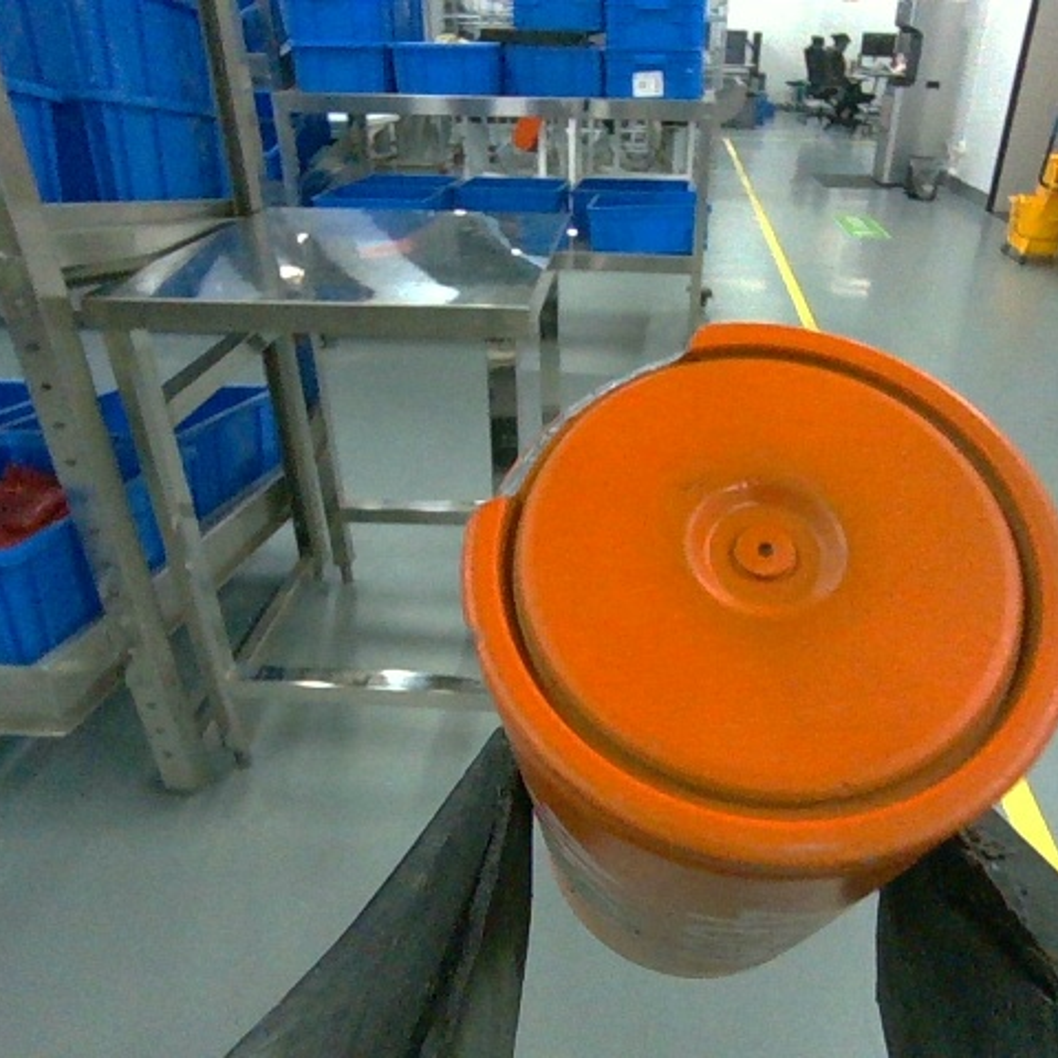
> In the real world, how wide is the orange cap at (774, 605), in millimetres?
approx. 41 millimetres
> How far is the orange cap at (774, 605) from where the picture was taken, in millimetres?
approx. 65 millimetres
